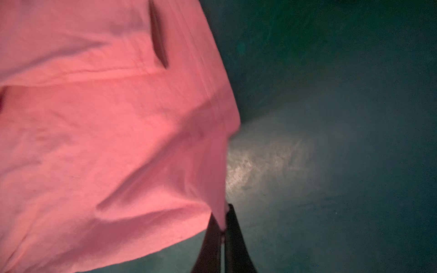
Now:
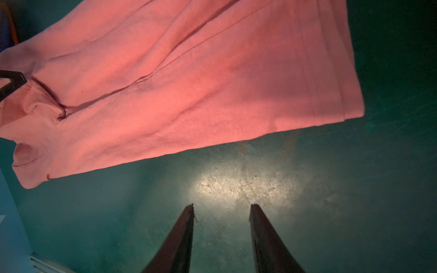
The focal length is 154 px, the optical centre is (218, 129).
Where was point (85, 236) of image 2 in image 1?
out of view
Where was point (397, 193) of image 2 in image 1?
[281, 109]
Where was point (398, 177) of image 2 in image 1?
[277, 93]
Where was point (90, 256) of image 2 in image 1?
out of view
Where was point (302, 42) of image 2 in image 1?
out of view
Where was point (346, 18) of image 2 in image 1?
out of view
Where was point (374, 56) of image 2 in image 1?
out of view
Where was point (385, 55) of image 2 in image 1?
out of view
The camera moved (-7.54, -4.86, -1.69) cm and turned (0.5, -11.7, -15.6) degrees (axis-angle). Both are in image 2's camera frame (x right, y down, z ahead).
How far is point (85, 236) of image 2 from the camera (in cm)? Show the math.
In image 1: out of view, so can't triangulate
Estimated depth ≈ 35.7 cm
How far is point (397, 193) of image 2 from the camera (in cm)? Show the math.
In image 1: (281, 109)
Lens distortion: small
Without the rotation = (281, 109) rotated by (-0.5, 11.7, 15.6) degrees = (325, 132)
Disparity in x = 325 − 397 = -72 px
Pixels from centre = 325 − 218 = 107 px
Depth = (focal length × move right − pixels from centre × move ahead) / disparity = (154 × (-7.54) − 107 × (-1.69)) / (-72) = (-1161.16 − (-180.83)) / (-72) = -980.33 / (-72) = 13.6 cm
